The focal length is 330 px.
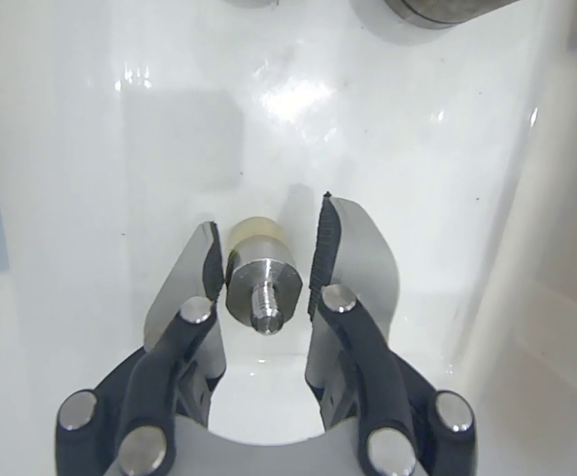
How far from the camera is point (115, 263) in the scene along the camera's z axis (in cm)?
14.1

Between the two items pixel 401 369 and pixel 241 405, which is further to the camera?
pixel 241 405

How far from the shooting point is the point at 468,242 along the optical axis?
0.157m

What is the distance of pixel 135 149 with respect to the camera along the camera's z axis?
0.413 ft

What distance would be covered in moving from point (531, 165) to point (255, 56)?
127 mm

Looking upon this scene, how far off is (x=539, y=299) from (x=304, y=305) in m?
0.103

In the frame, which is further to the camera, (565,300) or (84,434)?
(565,300)

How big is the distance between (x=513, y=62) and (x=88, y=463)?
0.188 m

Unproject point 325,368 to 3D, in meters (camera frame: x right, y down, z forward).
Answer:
(0.009, 0.035, 0.091)

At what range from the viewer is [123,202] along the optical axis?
0.132 meters

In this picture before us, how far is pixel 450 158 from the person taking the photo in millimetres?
141

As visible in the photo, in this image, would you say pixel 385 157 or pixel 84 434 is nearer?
pixel 84 434

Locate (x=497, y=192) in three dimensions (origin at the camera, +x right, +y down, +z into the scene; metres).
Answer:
(0.095, -0.021, 0.150)

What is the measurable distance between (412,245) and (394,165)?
4.0 cm

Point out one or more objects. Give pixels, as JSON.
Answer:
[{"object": "small threaded stud", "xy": [259, 281]}]

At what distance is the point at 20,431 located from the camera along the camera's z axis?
0.168 metres

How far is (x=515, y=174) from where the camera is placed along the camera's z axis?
146mm

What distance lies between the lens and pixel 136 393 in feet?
0.222
